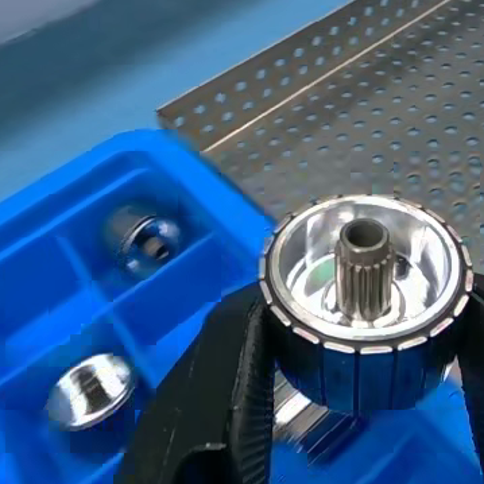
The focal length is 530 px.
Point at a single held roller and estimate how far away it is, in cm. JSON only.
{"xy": [364, 282], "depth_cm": 8.3}
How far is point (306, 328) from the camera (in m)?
0.080
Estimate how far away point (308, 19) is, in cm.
40.1
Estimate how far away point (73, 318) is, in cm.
23.6
